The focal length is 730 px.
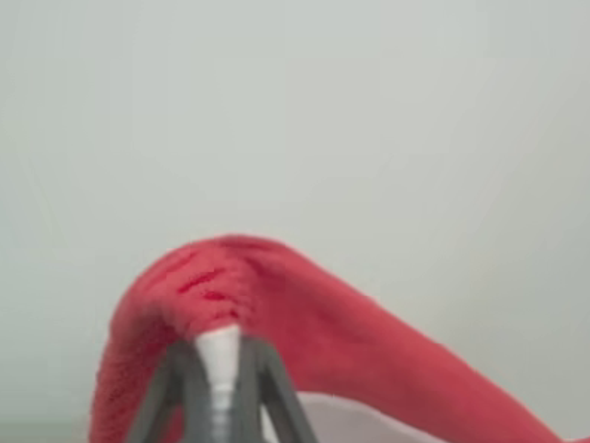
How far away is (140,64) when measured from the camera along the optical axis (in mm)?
579

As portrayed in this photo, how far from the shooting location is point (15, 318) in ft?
1.920

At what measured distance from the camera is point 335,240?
2.509 ft

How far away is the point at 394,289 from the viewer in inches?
32.81

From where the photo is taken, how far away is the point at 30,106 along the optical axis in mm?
538

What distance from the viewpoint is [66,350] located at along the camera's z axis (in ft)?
2.049

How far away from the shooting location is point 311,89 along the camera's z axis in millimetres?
683

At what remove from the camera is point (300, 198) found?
2.367 feet

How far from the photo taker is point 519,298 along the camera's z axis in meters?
0.943
